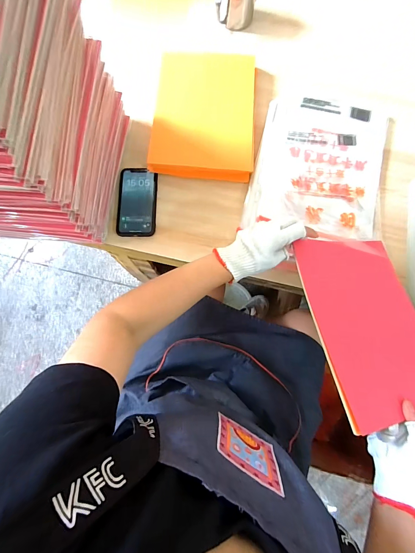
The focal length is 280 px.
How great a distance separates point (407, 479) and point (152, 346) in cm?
44.4

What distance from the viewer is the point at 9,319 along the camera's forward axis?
1.301m

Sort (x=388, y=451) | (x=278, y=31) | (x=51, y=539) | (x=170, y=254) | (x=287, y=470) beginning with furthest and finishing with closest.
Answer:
(x=278, y=31), (x=170, y=254), (x=388, y=451), (x=287, y=470), (x=51, y=539)

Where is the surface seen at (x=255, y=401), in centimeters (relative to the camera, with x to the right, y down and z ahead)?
(9.0, 23.3, 52.6)

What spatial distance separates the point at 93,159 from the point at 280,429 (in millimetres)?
566

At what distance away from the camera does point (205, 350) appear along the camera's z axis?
562 mm

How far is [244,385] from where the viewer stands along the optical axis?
0.543 metres

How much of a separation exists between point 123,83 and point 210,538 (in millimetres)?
811

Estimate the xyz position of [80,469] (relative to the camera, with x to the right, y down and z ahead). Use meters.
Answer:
(-0.081, 0.123, 0.180)

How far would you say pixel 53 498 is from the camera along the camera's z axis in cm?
16.1

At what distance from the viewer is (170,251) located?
557 millimetres

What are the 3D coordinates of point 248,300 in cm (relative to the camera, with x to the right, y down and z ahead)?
(16.0, 9.6, 110.1)

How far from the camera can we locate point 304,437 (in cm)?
51.1

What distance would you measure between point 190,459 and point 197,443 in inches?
1.00

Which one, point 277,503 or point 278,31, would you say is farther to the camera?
point 278,31

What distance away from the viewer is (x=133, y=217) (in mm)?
564

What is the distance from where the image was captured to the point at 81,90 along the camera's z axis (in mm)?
417

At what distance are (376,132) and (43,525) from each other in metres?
0.789

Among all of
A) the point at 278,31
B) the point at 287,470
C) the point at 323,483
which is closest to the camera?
the point at 287,470

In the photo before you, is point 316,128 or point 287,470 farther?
point 316,128

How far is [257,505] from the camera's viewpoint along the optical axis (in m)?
0.254

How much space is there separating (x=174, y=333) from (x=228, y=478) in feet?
1.131

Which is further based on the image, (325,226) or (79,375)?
(325,226)
